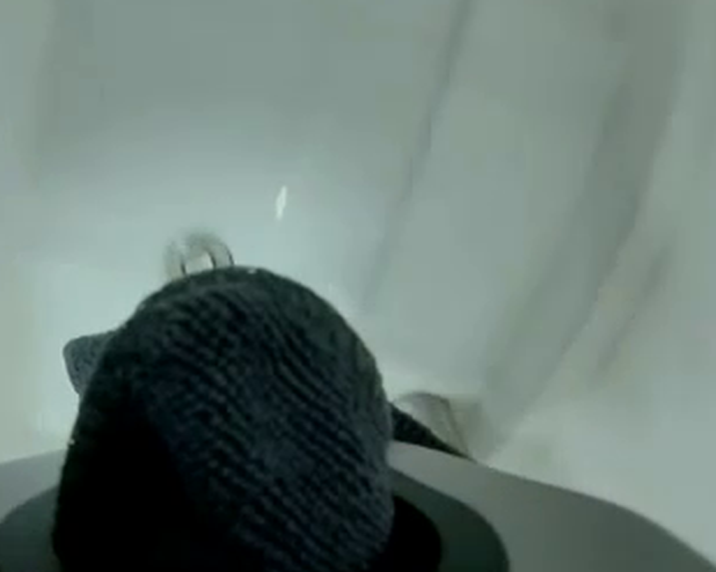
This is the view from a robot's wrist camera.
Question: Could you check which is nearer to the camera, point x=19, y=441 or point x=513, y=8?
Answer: point x=513, y=8

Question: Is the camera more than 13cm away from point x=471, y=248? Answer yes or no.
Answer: yes

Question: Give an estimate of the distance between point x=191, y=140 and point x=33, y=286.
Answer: 16.7cm

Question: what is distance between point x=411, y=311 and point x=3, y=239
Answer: 28.3cm

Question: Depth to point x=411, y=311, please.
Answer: 19.5cm

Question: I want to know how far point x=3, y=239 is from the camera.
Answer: 16.5cm

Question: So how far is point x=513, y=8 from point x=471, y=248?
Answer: 12.4cm

